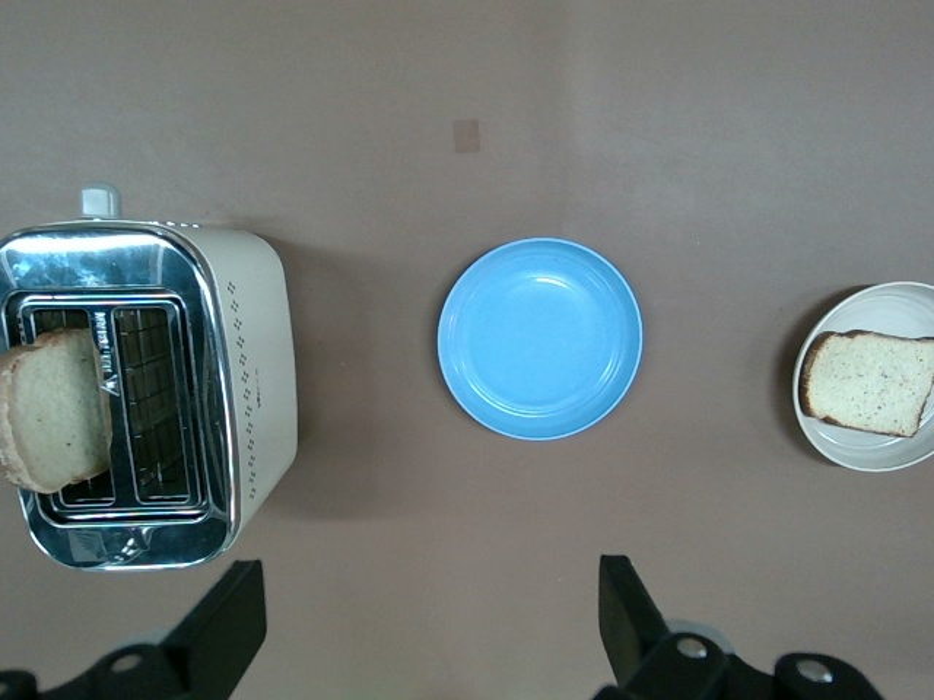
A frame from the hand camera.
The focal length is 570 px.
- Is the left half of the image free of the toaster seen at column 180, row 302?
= no
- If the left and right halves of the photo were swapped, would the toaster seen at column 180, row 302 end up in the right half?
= yes
